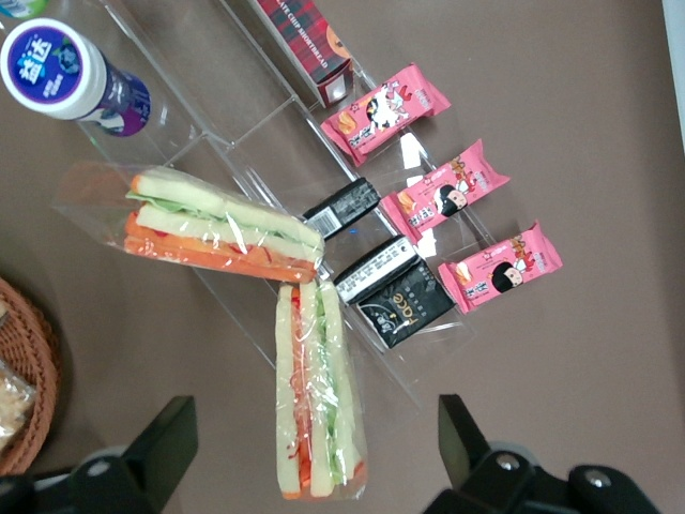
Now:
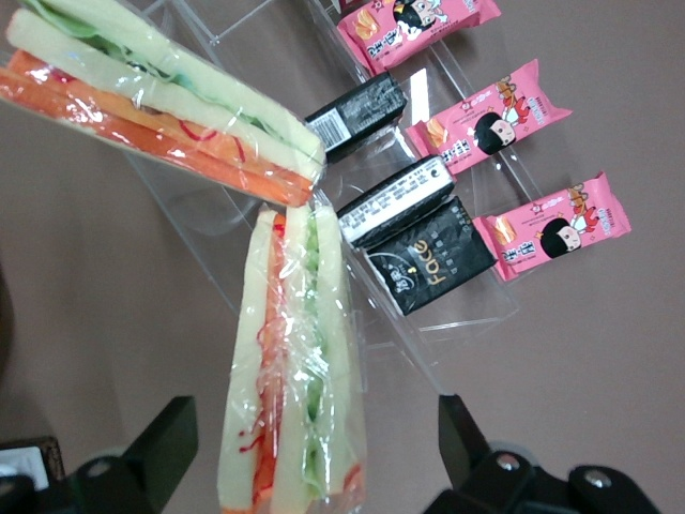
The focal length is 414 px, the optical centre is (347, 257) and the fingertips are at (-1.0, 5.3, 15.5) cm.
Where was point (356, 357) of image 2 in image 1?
[356, 390]
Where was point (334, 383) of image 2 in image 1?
[343, 411]
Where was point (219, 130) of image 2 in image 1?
[254, 245]
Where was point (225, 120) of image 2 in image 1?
[258, 239]
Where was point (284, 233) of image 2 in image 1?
[299, 304]
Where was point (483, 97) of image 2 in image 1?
[440, 174]
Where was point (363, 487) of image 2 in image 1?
[366, 474]
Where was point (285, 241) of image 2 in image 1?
[301, 310]
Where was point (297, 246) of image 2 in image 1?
[309, 314]
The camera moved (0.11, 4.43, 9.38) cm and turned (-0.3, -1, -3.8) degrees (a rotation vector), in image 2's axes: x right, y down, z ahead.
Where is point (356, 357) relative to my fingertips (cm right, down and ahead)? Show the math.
Match in image 1: (356, 390)
Lens distortion: small
Corrected for the turn = (356, 390) rotated by (0.3, 1, 3.8) degrees = (354, 388)
Shift in y = 388 − 357 = 31 px
Pixels from centre = 388 − 257 = 131 px
Depth = (focal length × move down − pixels from centre × move ahead) / shift = (414 × 4.43 − 131 × 9.38) / 31 = (1834.02 − 1228.78) / 31 = 605.24 / 31 = 19.5 cm
Right of the camera = (x − centre x) × depth / focal length = (356 − 347) × 19.5 / 414 = 0.4 cm
Down from the camera = (y − centre y) × depth / focal length = (357 − 257) × 19.5 / 414 = 4.7 cm
From the fingertips = (right, down, depth) − fingertips = (0.4, 4.7, 19.5) − (-1.0, 5.3, 15.5) = (1.4, -0.6, 4.0) cm
If I closed now, would that point be between the fingertips? no
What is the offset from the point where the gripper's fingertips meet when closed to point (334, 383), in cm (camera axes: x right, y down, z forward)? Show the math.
Match in image 1: (343, 411)
Lens distortion: small
Corrected for the turn = (343, 411) rotated by (0.3, 1, 3.8) degrees = (340, 408)
Shift in y = 408 − 383 = 25 px
Pixels from centre = 408 − 257 = 151 px
Depth = (focal length × move down − pixels from centre × move ahead) / shift = (414 × 4.43 − 151 × 9.38) / 25 = (1834.02 − 1416.38) / 25 = 417.64 / 25 = 16.7 cm
Right of the camera = (x − centre x) × depth / focal length = (334 − 347) × 16.7 / 414 = -0.5 cm
Down from the camera = (y − centre y) × depth / focal length = (383 − 257) × 16.7 / 414 = 5.1 cm
From the fingertips = (right, down, depth) − fingertips = (-0.5, 5.1, 16.7) − (-1.0, 5.3, 15.5) = (0.5, -0.2, 1.2) cm
If I closed now, would that point be between the fingertips? maybe
